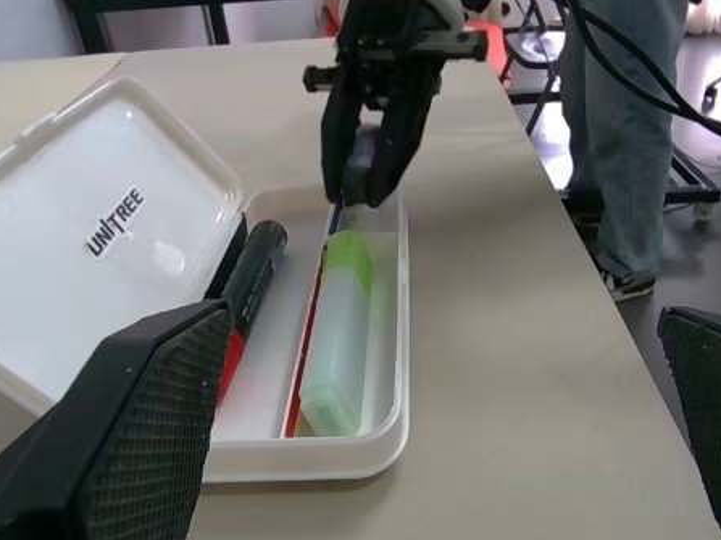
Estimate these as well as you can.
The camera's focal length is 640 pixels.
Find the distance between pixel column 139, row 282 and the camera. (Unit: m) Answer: 0.255 meters
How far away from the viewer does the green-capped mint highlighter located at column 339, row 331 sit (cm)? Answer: 23.3 centimeters
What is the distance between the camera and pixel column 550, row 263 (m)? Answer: 0.303 meters
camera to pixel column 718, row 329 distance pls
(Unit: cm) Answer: 8.4 centimeters
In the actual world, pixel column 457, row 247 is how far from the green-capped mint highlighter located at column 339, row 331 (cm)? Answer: 11.2 centimeters
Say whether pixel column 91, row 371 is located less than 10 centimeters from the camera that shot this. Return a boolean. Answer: True
